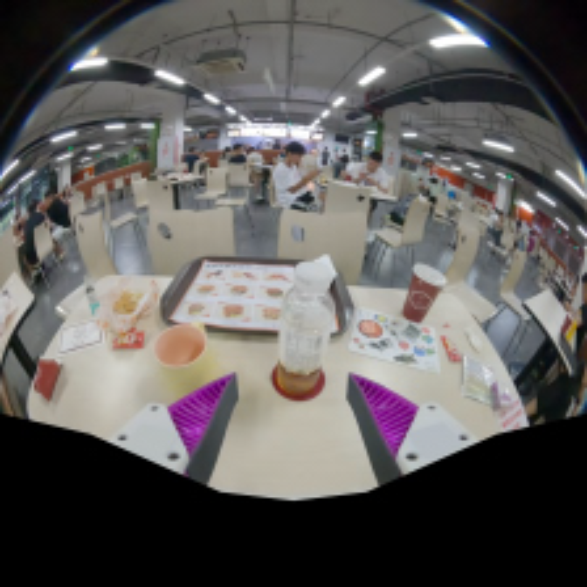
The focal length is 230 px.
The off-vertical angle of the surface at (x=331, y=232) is 15°.
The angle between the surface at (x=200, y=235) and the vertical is 15°.
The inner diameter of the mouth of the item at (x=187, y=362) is 7.9 cm.
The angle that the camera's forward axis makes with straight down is 54°.
